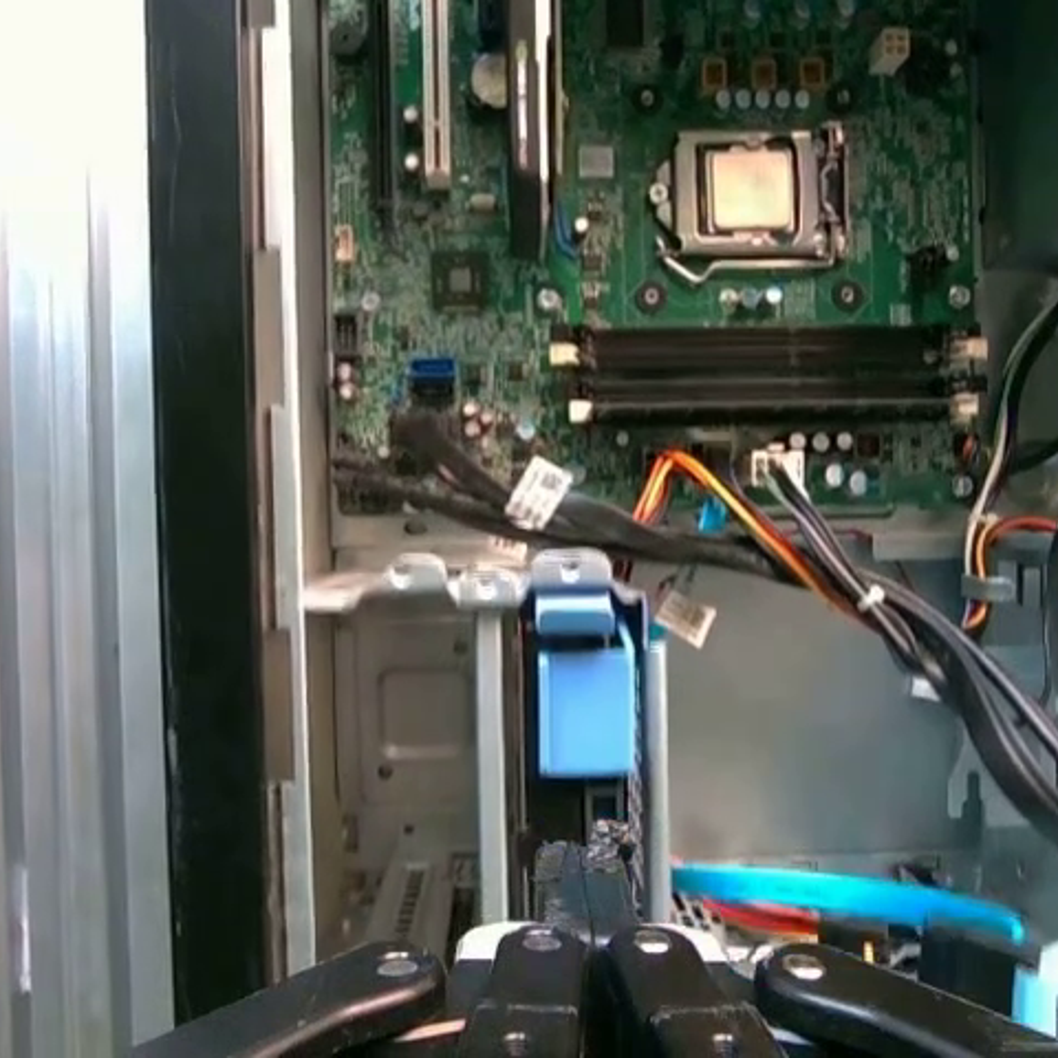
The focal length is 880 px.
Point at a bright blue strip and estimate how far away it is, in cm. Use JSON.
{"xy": [832, 893], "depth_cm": 21.7}
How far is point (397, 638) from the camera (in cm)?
34.3
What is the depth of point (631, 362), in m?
0.32
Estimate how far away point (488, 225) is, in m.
0.33
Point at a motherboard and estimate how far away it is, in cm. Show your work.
Position in the image: (638, 230)
Opposite edges: (331, 257), (975, 257)
Size in pixels = 975 - 331 = 644 px
Actual size ~ 24.5 cm
Depth = focal length * actual size / size in pixels = 880 * 24.5 / 644 = 33.5 cm
